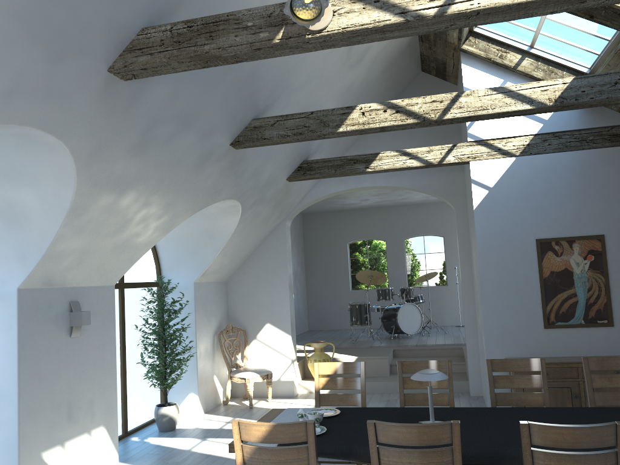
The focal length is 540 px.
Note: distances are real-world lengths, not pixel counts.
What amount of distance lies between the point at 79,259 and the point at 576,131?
18.4 ft

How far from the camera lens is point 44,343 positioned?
456cm

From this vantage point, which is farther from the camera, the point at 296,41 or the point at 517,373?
the point at 517,373

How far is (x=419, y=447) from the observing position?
3132 mm

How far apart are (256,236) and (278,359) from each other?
1.94m

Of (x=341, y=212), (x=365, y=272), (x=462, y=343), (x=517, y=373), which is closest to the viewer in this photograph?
(x=517, y=373)

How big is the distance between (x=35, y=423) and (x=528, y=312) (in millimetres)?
5205

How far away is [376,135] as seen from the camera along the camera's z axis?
321 inches

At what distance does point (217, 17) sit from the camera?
3.15m

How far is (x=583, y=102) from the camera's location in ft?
14.7

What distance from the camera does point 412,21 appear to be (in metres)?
2.88

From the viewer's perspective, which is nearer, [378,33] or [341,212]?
[378,33]

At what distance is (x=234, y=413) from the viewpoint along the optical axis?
7.31m

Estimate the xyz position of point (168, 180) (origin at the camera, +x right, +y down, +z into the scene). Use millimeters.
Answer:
(-1276, -467, 4848)

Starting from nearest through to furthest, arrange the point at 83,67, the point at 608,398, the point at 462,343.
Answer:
the point at 83,67, the point at 608,398, the point at 462,343

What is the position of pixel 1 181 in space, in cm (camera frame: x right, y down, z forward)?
(-226, -38, 394)

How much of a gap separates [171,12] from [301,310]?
10.1 m

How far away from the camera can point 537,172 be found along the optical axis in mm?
6385

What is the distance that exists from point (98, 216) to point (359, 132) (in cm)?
242

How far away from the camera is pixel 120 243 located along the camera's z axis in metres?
5.05

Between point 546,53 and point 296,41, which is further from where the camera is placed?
point 546,53

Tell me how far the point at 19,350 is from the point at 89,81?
7.68 ft

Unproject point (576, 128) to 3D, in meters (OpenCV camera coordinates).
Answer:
(3.14, -1.22, 6.32)
